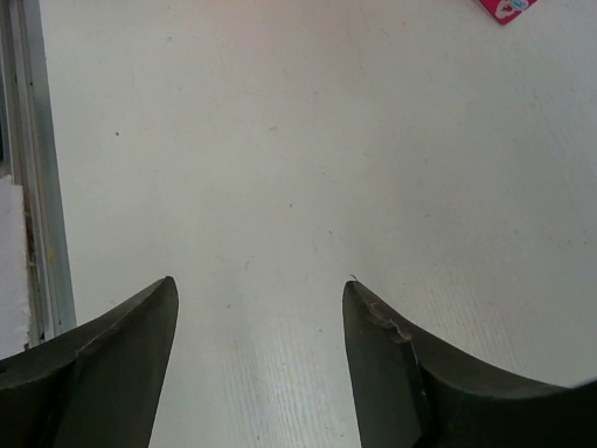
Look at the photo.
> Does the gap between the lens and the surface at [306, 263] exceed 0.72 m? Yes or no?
no
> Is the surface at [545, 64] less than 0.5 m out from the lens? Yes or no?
yes
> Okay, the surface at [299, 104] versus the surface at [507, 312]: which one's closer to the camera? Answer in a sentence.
Comparing the surface at [299, 104] and the surface at [507, 312], the smaller distance from the camera belongs to the surface at [507, 312].
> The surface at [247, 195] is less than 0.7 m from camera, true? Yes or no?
yes
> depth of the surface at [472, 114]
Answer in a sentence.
Relative to the camera, the surface at [472, 114] sits at a depth of 0.338 m.
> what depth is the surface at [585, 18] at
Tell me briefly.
The depth of the surface at [585, 18] is 0.337 m.
